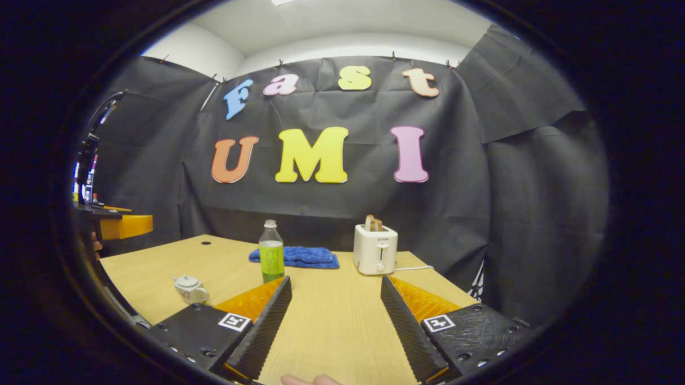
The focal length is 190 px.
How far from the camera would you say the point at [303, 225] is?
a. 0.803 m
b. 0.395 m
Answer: a. 0.803 m
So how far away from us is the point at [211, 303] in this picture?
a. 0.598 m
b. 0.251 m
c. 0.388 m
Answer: b. 0.251 m
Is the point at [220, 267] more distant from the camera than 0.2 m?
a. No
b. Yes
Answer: b. Yes
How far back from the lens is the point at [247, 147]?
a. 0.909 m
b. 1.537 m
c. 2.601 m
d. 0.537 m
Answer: a. 0.909 m
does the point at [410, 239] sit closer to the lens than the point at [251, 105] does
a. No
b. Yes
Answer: b. Yes
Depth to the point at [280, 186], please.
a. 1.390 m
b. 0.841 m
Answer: b. 0.841 m
